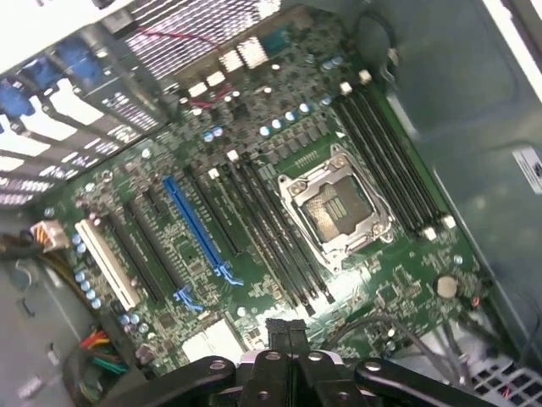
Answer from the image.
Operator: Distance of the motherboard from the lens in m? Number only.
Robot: 0.299
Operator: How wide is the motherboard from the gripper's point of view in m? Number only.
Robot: 0.311
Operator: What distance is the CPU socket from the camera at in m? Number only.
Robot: 0.304
